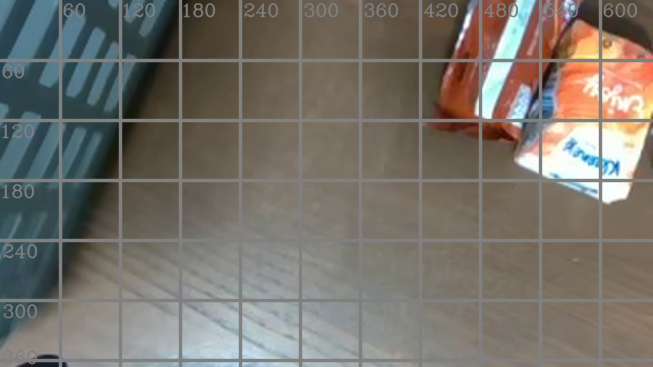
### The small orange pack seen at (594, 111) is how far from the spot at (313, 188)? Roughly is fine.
Close to 14 cm.

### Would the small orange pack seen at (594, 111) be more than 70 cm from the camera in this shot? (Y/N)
N.

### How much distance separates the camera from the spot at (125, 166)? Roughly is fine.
It's about 34 cm away.

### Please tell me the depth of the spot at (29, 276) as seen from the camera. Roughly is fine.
Its depth is about 30 cm.

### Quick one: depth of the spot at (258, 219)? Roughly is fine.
Approximately 34 cm.

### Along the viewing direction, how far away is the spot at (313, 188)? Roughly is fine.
Approximately 34 cm.

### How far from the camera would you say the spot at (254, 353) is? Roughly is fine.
Close to 33 cm.

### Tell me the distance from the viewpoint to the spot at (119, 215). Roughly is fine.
Somewhere near 34 cm.

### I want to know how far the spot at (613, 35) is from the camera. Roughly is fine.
Roughly 30 cm.

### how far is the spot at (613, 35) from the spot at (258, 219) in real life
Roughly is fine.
approx 19 cm

